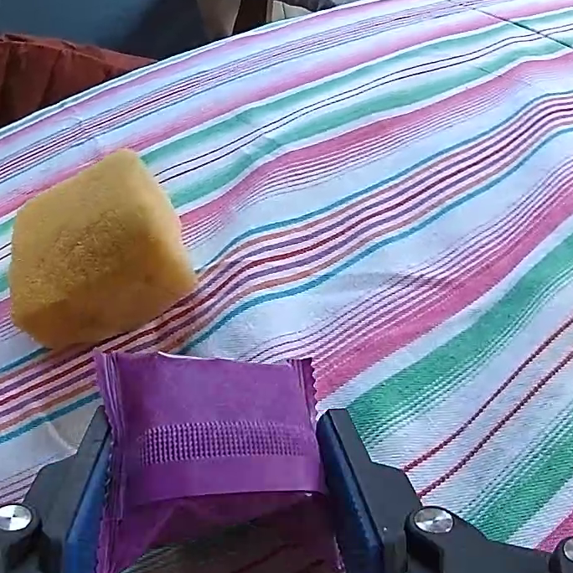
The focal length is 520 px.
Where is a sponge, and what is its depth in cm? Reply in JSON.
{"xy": [100, 260], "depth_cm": 15.7}
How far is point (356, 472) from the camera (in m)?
0.093
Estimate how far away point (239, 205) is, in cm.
21.1
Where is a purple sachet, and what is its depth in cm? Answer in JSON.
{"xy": [213, 441], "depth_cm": 9.8}
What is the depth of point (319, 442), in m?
0.109
